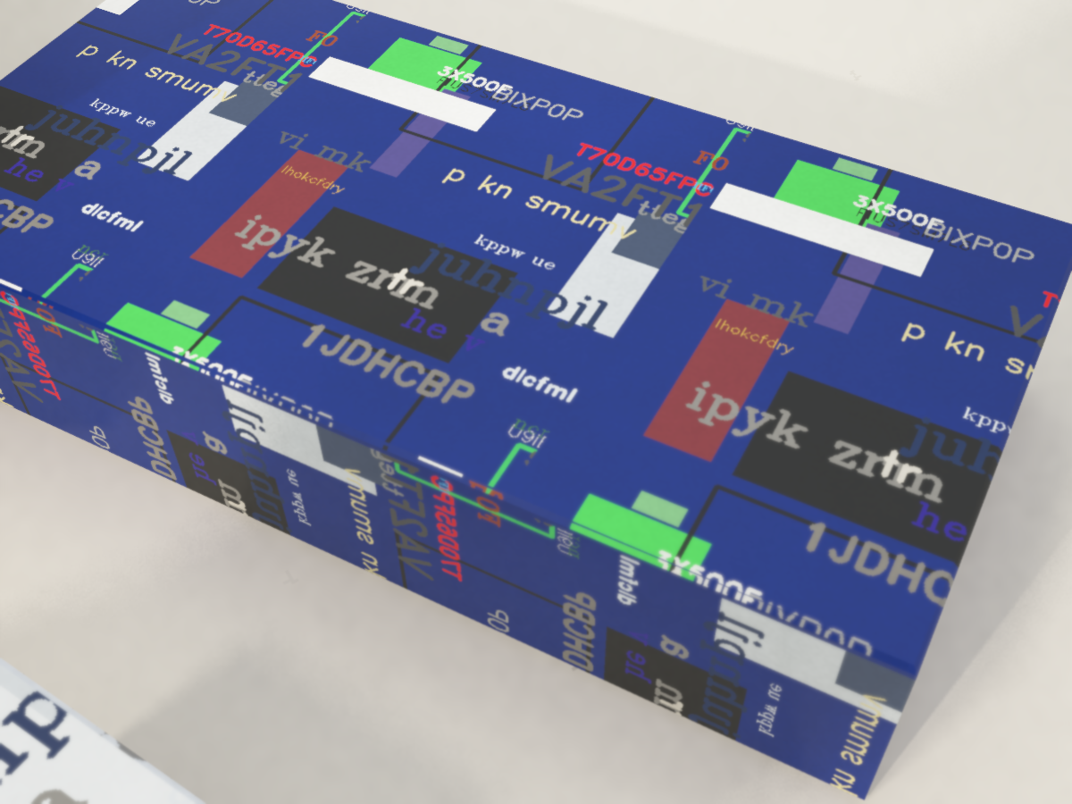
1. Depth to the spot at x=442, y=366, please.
About 19.3 cm.
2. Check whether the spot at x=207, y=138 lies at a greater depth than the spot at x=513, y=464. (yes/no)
yes
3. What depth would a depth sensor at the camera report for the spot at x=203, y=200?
Looks like 21.8 cm.
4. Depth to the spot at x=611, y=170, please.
22.2 cm or so.
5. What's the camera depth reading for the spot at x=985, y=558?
Approximately 21.5 cm.
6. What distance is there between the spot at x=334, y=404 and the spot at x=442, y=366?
It's about 1.7 cm.
